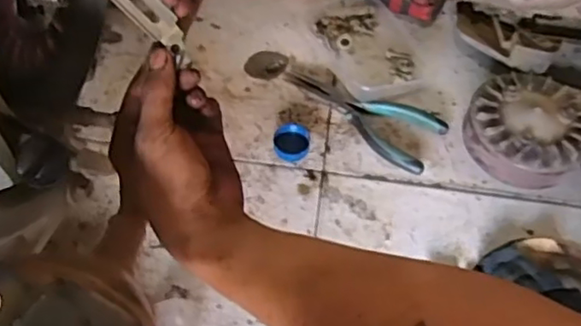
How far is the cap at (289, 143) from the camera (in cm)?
68.2
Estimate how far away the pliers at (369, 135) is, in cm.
70.8
